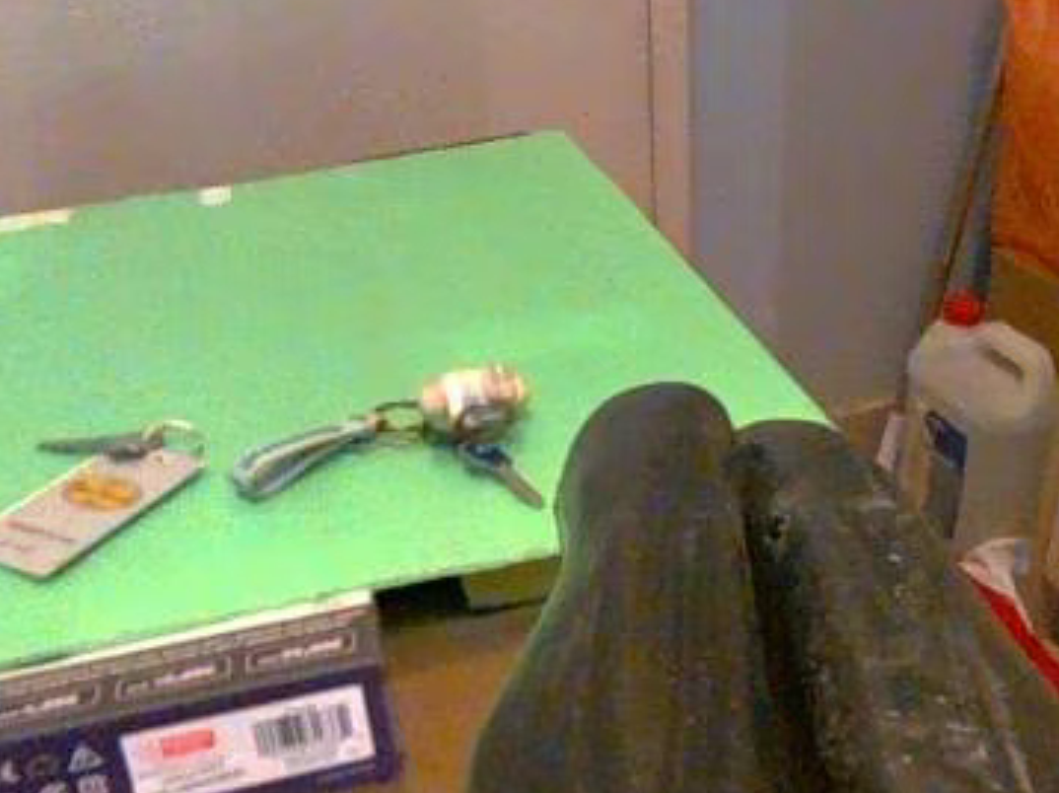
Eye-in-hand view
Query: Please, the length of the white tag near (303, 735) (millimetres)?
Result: 74
